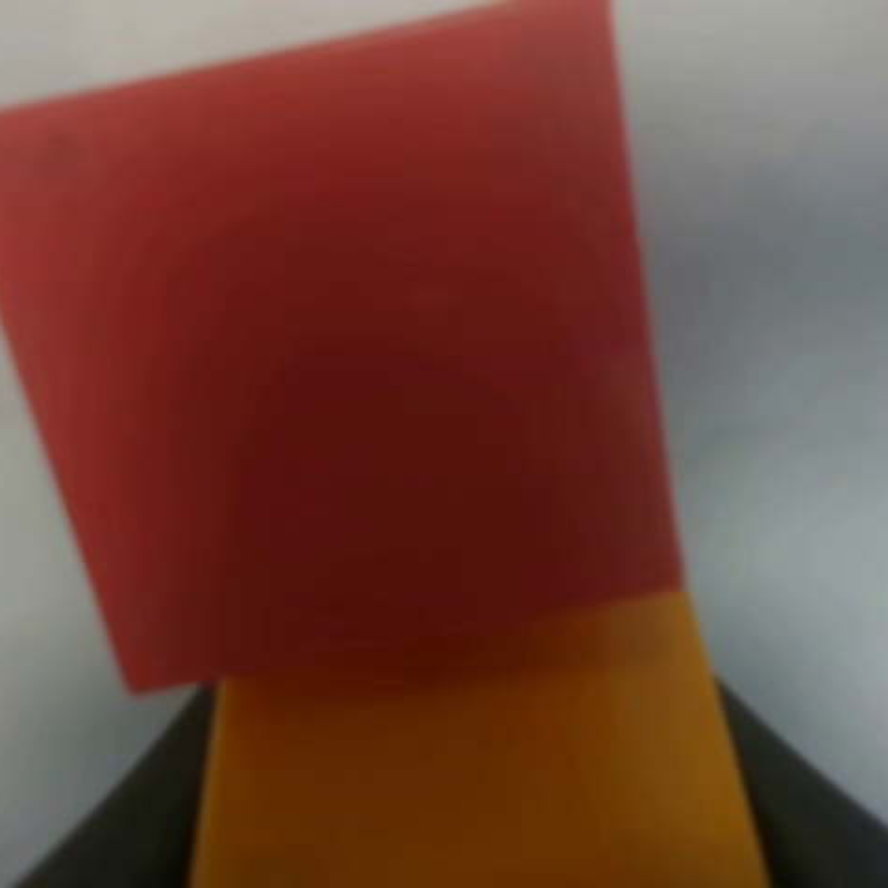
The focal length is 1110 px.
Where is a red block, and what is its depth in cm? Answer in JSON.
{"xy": [319, 291], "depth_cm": 7.5}
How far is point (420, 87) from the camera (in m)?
0.070
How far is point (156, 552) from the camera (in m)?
0.081
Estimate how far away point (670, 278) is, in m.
0.109
